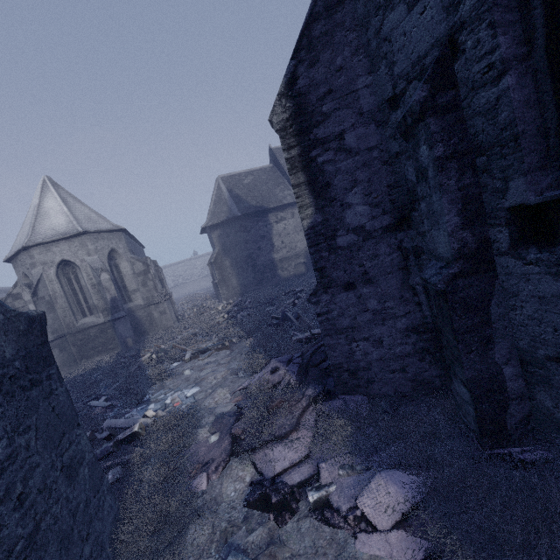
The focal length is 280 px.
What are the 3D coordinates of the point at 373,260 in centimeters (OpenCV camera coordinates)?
(137, -29, 411)

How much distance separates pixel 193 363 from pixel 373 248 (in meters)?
8.77

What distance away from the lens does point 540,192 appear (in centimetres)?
256

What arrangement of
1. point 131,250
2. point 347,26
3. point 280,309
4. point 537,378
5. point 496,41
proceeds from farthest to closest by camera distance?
point 131,250
point 280,309
point 347,26
point 537,378
point 496,41

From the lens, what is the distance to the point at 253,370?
291 inches

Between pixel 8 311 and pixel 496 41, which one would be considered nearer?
pixel 496 41

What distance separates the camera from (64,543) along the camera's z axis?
2715 mm

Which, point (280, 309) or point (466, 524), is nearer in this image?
point (466, 524)

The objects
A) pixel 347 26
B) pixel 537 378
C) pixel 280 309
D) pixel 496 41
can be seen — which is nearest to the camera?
pixel 496 41

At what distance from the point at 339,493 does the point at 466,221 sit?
3363 millimetres

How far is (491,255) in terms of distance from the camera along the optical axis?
2.95m

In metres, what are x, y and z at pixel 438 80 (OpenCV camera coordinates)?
(1.55, -1.95, 2.74)

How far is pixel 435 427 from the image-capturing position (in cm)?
354

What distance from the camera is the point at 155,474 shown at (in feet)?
14.3

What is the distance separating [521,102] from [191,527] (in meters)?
5.68

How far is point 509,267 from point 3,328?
17.3ft

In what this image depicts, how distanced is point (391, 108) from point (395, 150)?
1.59ft

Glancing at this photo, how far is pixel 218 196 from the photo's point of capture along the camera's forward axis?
2612 centimetres

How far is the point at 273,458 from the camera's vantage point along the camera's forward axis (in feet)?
13.5

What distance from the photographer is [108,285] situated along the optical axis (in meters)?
15.9

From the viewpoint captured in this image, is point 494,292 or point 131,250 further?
point 131,250

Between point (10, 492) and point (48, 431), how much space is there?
732 mm

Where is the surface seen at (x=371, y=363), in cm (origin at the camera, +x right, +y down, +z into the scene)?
(145, 132, 443)
